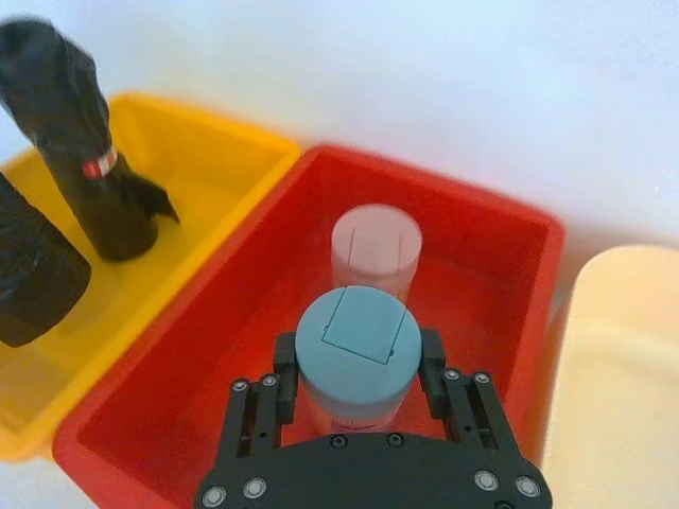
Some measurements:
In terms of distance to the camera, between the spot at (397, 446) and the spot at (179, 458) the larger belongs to the spot at (179, 458).
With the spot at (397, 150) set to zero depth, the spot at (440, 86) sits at -4.5 cm.
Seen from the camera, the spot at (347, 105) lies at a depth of 28.8 cm.
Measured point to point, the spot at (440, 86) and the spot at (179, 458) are 26.6 cm apart.
